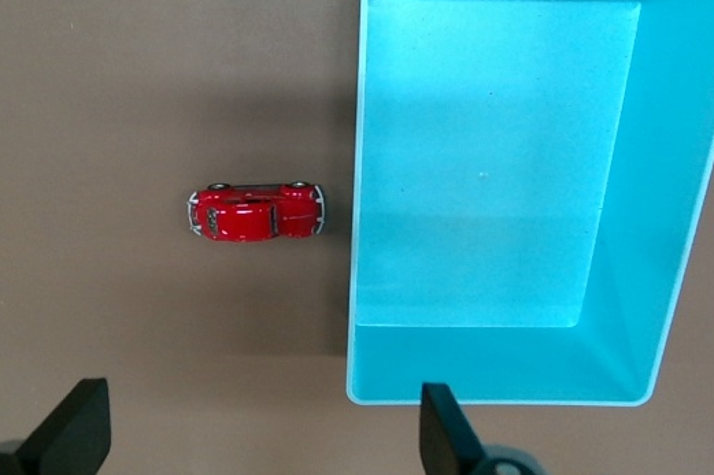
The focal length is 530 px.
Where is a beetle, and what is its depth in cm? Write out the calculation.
Position in the image: (256, 214)
Edges: (188, 213), (324, 211)
Span in pixels = √((324 − 188)² + (213 − 211)²) = 136 px
Actual span ≈ 11.5 cm
Distance from the camera = focal length × actual span / span in pixels = 530 × 11.5 / 136 = 44.8 cm
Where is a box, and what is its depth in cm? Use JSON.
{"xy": [672, 216], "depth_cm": 38.6}
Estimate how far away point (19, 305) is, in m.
0.500
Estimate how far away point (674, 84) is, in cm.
38.2
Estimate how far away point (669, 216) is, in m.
0.388
